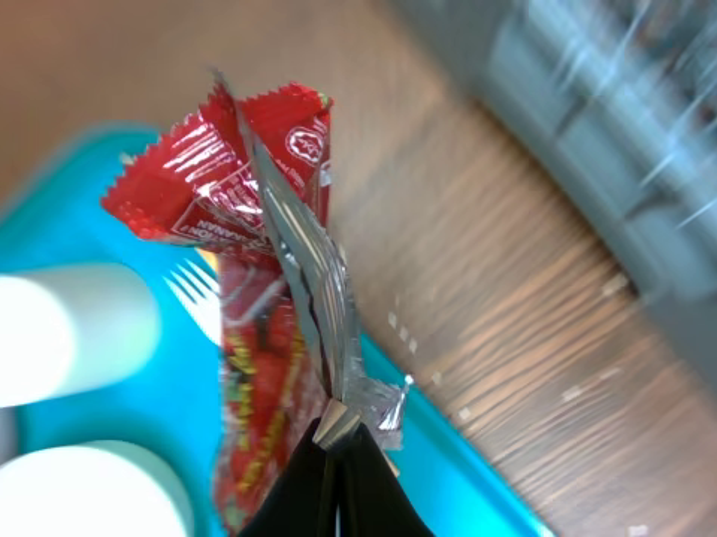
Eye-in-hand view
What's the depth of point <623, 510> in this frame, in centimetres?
about 29.0 cm
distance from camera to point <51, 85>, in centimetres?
about 28.9 cm
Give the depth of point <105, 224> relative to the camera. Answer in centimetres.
about 28.2 cm
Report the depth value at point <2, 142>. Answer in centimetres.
about 28.9 cm
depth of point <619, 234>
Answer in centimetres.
about 25.9 cm
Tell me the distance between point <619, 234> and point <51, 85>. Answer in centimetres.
about 34.1 cm
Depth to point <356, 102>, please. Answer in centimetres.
about 29.1 cm
